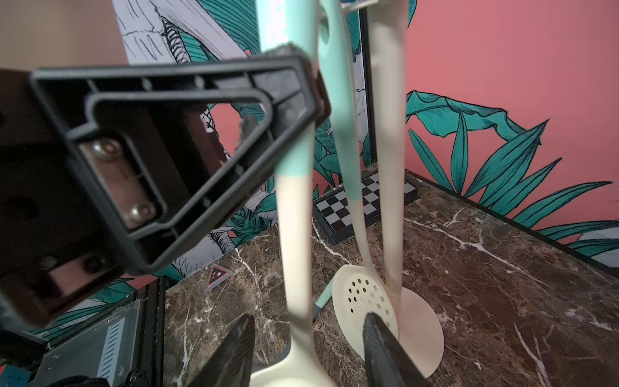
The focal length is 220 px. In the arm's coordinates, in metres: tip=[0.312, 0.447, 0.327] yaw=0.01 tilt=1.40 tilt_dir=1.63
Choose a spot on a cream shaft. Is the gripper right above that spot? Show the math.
Cream shaft: at (294, 234)
Going straight down, the gripper lands at: (314, 337)
Gap right in the picture ≈ 0.003 m
Gap up in the picture ≈ 0.013 m
Picture right, in the arm's axes = (cos(yaw), sin(yaw)) = (cos(0.01), sin(0.01)) = (1.000, 0.010)
Picture up, in the arm's axes = (-sin(yaw), cos(yaw)) = (-0.010, 1.000)
Move = gap right * picture right + gap up * picture up = 0.003 * (1.000, 0.010) + 0.013 * (-0.010, 1.000) = (0.003, 0.013) m
Goal = tip + move = (0.312, 0.447) + (0.003, 0.013) = (0.315, 0.460) m
Length of the move = sqrt(0.003^2 + 0.013^2) = 0.013 m
Lined up (within 0.02 m)? 0.013 < 0.02, so yes
